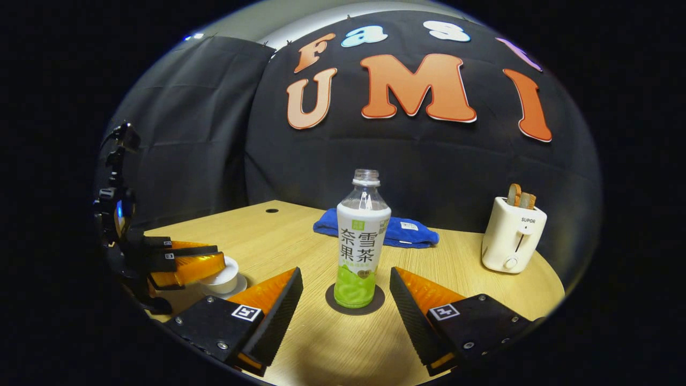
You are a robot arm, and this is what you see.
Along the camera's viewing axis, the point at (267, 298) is 8.5 centimeters out.
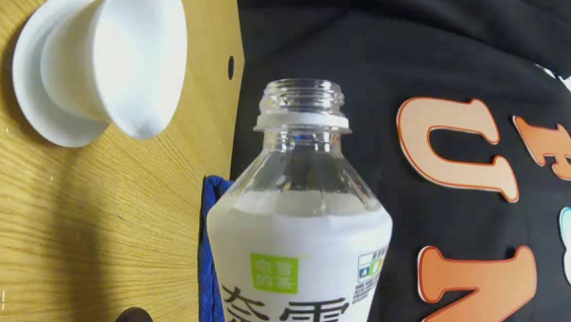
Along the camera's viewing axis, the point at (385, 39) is 88.2 centimeters out.
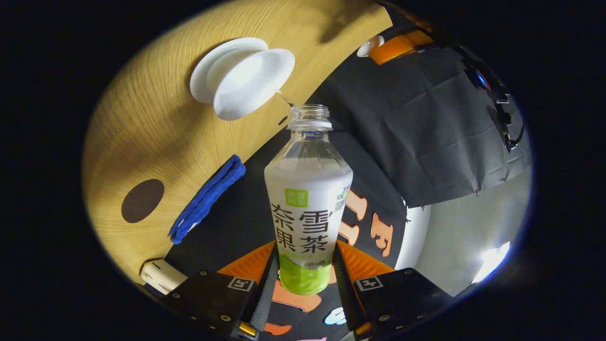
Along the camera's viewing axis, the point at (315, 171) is 7.7 centimeters out.
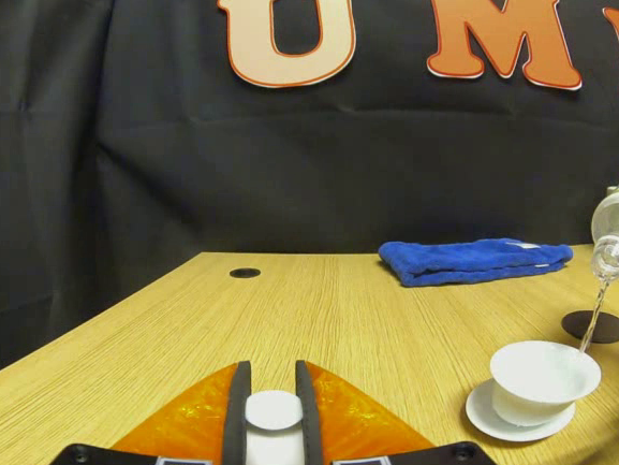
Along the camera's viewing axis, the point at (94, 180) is 66.2 centimeters out.
